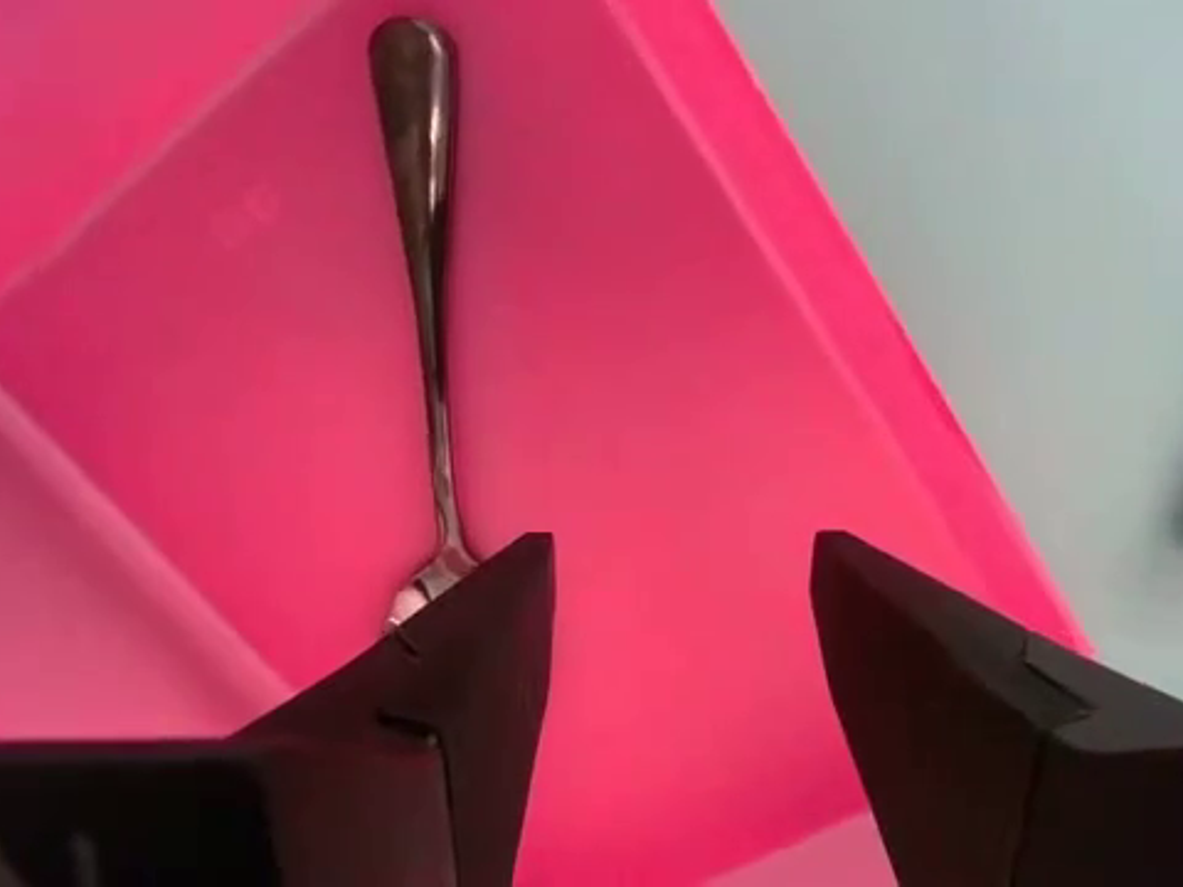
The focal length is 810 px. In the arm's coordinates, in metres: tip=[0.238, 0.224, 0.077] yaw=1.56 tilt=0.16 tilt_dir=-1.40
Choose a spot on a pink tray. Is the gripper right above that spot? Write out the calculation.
Pink tray: at (656, 296)
Spot straight below the gripper: (730, 405)
Offset right in the picture ≈ -0.016 m
Offset up in the picture ≈ 0.023 m
Picture right, in the arm's axes = (cos(yaw), sin(yaw)) = (cos(1.56), sin(1.56)) = (0.011, 1.000)
Picture up, in the arm's axes = (-sin(yaw), cos(yaw)) = (-1.000, 0.011)
Move = offset right × picture right + offset up × picture up = -0.016 × (0.011, 1.000) + 0.023 × (-1.000, 0.011) = (-0.023, -0.016) m
Goal = tip + move = (0.238, 0.224) + (-0.023, -0.016) = (0.215, 0.208) m
Distance to move = √((-0.023)² + (-0.016)²) = 0.028 m
Lined up (within 0.02 m)? 0.028 ≥ 0.02, so no
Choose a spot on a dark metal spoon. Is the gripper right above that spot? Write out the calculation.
Dark metal spoon: at (427, 274)
Spot straight below the gripper: (730, 405)
Offset right in the picture ≈ -0.063 m
Offset up in the picture ≈ 0.027 m
Picture right, in the arm's axes = (cos(yaw), sin(yaw)) = (cos(1.56), sin(1.56)) = (0.011, 1.000)
Picture up, in the arm's axes = (-sin(yaw), cos(yaw)) = (-1.000, 0.011)
Move = offset right × picture right + offset up × picture up = -0.063 × (0.011, 1.000) + 0.027 × (-1.000, 0.011) = (-0.028, -0.063) m
Goal = tip + move = (0.238, 0.224) + (-0.028, -0.063) = (0.210, 0.161) m
Distance to move = √((-0.028)² + (-0.063)²) = 0.069 m
Lined up (within 0.02 m)? 0.069 ≥ 0.02, so no
